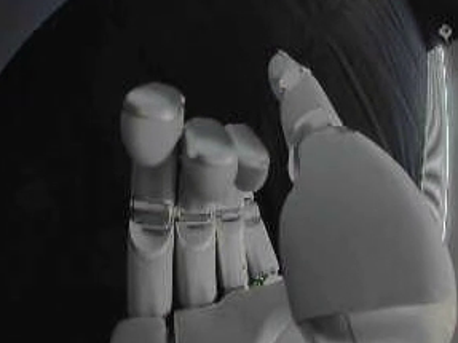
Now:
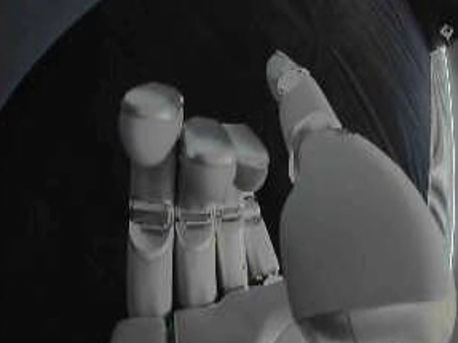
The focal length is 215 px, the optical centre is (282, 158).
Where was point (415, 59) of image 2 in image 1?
[413, 58]
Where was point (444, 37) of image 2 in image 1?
[442, 37]
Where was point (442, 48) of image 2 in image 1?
[440, 48]
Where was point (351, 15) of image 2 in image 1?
[350, 9]
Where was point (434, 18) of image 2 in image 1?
[434, 18]
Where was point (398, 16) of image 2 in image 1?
[397, 14]
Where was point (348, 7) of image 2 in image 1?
[348, 0]
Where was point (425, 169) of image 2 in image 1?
[418, 168]
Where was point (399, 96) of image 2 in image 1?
[396, 92]
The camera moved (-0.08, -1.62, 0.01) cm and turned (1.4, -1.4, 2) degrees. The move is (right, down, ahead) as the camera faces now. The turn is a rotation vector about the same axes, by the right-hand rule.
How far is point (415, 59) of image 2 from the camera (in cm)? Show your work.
Same point in image 1: (413, 58)
Lens distortion: too large to triangulate
Estimated depth ~ 185.1 cm
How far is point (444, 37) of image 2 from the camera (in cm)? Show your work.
Same point in image 1: (442, 37)
Lens distortion: too large to triangulate
Estimated depth ~ 225.3 cm
